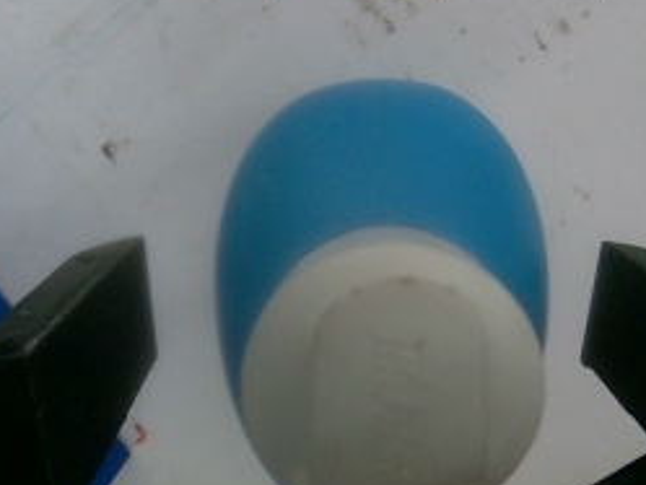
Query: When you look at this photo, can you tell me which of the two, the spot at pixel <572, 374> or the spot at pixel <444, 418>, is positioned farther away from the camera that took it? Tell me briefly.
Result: Looks like the spot at pixel <572, 374>.
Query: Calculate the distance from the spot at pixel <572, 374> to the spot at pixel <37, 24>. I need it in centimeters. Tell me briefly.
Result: Just about 28.0 centimeters.
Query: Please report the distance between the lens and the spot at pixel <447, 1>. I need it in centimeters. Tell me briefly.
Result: Approximately 22.8 centimeters.
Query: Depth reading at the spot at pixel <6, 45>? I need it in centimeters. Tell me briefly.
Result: Maybe 23.8 centimeters.
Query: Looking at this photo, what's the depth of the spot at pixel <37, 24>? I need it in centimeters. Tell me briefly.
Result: It's 23.6 centimeters away.
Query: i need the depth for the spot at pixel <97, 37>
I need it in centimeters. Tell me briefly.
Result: Estimated at 23.6 centimeters.
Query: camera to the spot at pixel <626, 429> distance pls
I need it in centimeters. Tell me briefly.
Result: 26.1 centimeters, roughly.
